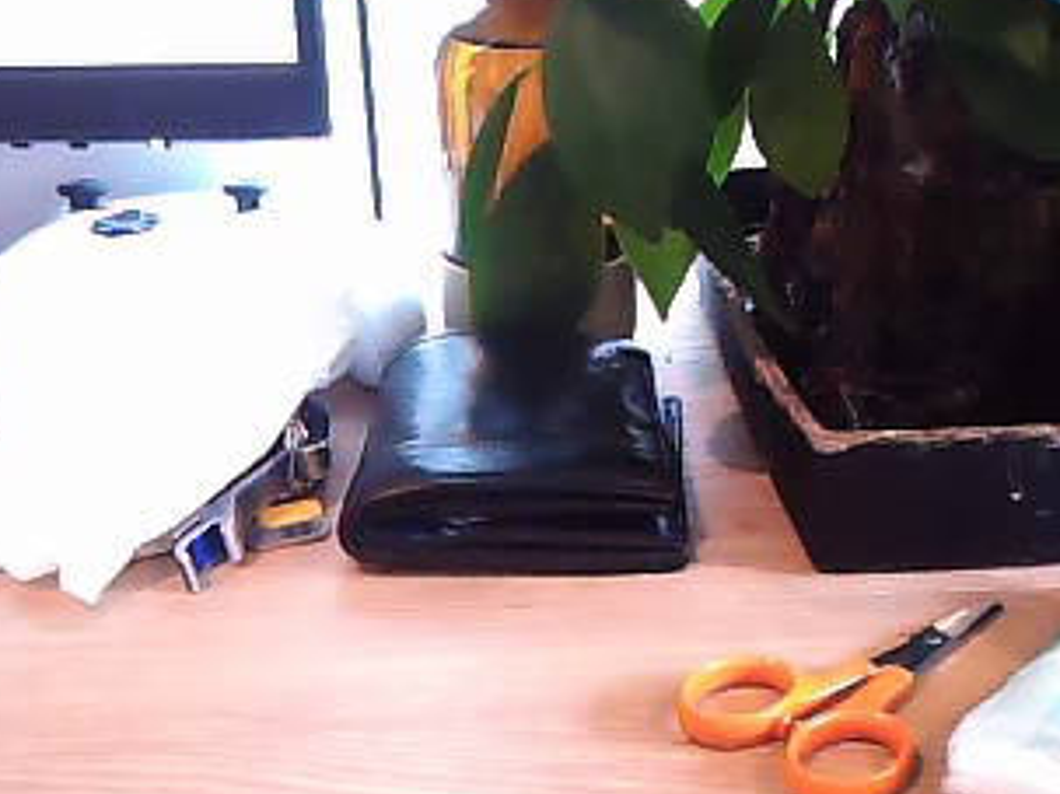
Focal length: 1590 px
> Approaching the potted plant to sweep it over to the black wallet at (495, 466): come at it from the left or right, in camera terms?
Right
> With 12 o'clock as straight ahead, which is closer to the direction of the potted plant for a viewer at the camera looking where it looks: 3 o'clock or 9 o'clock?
3 o'clock
